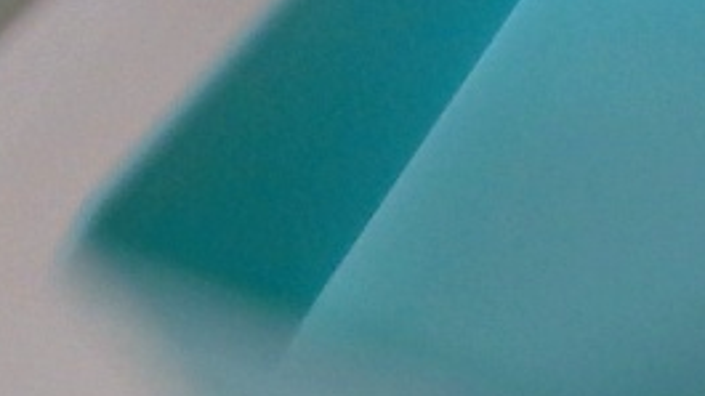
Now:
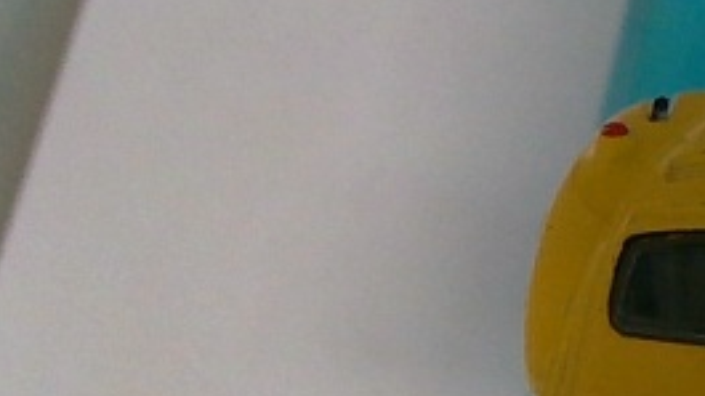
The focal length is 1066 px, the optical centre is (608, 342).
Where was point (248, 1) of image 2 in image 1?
out of view
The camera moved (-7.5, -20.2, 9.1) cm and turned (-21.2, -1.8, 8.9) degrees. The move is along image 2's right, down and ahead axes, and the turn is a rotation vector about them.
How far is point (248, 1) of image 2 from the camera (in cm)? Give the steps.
Match in image 1: out of view, so can't triangulate
Depth by eye ≈ 29.1 cm
